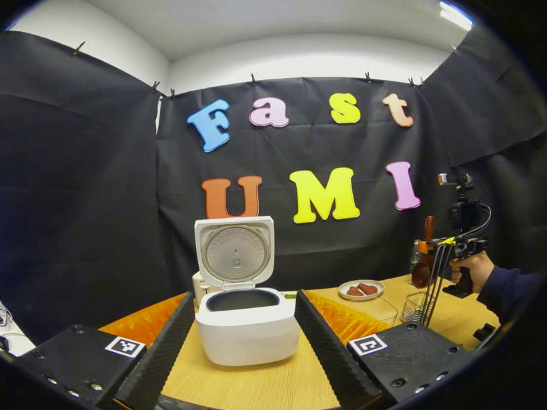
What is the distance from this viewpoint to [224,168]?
107.6cm

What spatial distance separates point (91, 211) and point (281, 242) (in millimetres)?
888

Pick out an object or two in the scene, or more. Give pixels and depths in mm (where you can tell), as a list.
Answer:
- wooden spoon (421, 273)
- white rice cooker (246, 325): 322 mm
- wire chopstick holder (413, 306)

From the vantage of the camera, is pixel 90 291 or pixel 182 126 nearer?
pixel 90 291

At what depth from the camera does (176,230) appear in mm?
1009

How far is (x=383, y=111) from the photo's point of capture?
104.7 centimetres

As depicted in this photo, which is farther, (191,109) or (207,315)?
(191,109)

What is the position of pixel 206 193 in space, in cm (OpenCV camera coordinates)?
(-34.4, -6.6, 105.4)

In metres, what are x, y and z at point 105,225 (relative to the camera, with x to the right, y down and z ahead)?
(-0.694, 0.103, 0.681)

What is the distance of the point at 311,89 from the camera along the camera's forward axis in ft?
3.548

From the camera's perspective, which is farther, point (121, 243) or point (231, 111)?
point (231, 111)

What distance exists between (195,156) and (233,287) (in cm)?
82.2

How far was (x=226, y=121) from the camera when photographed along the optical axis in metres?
1.093

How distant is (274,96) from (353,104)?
0.477m

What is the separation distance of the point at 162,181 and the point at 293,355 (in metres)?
1.072

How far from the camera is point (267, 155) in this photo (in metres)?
1.089

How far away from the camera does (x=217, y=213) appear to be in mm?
1046

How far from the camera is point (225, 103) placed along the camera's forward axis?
3.594 feet
